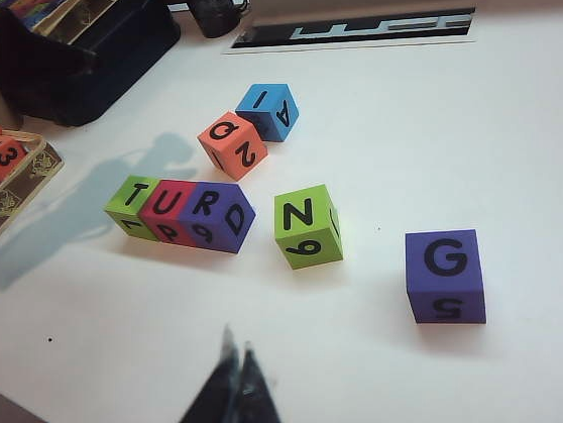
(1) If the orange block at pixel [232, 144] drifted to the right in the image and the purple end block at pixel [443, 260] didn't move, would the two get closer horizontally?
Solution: yes
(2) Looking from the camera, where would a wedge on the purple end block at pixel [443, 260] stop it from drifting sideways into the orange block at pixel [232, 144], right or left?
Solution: left
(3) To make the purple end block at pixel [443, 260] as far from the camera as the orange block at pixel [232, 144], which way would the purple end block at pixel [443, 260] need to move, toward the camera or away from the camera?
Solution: away from the camera
